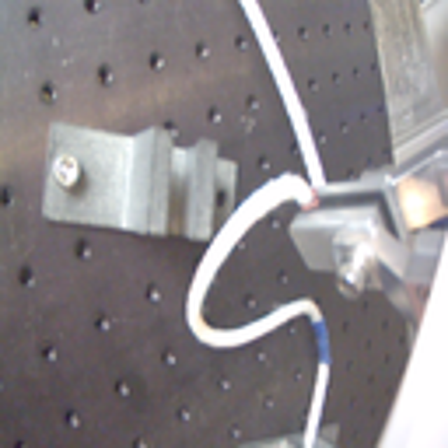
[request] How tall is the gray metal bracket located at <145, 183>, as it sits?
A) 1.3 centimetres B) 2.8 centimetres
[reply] B
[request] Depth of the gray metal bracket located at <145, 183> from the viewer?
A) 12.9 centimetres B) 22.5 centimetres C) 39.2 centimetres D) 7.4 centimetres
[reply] A
